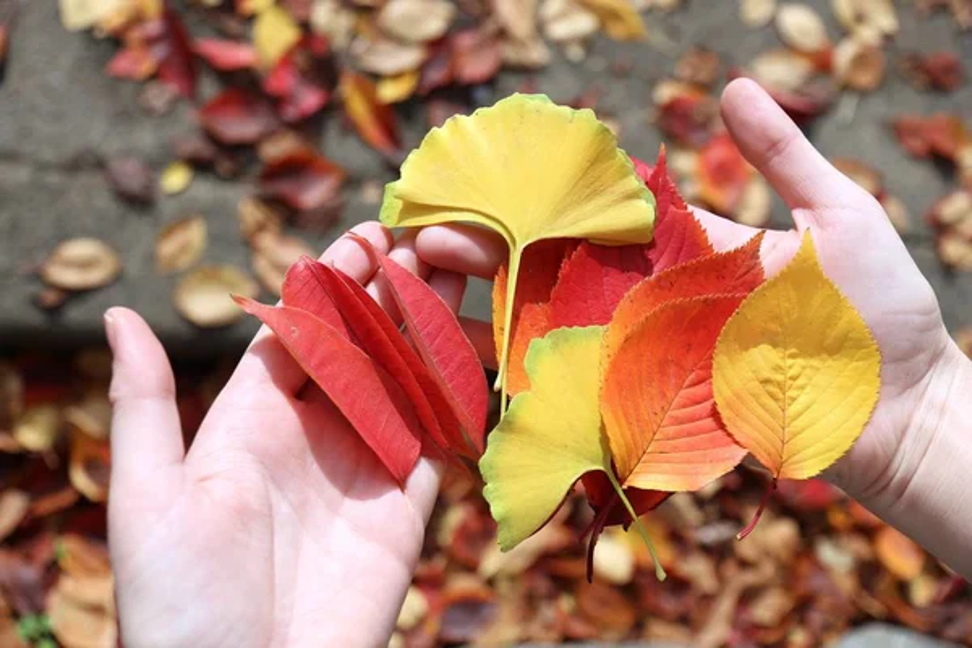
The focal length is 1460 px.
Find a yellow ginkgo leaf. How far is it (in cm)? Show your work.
Location: (524, 182)
Edge pixels: (394, 182), (650, 191)
Size in pixels = sqrt((650 - 394)**2 + (191 - 182)**2) = 256 px
True size ~ 8.7 cm
Depth = focal length * true size / size in pixels = 1460 * 8.7 / 256 = 49.6 cm
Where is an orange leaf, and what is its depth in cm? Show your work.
Location: (669, 399)
Edge pixels: (658, 490), (679, 300)
Size in pixels = sqrt((679 - 658)**2 + (490 - 300)**2) = 191 px
True size ~ 6.2 cm
Depth = focal length * true size / size in pixels = 1460 * 6.2 / 191 = 47.4 cm
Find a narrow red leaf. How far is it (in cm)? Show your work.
Location: (439, 345)
Edge pixels: (360, 237), (483, 449)
Size in pixels = sqrt((483 - 360)**2 + (449 - 237)**2) = 245 px
True size ~ 8.2 cm
Depth = focal length * true size / size in pixels = 1460 * 8.2 / 245 = 48.9 cm
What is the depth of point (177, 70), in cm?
66.7
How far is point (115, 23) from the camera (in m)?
0.664
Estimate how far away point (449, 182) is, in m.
0.500
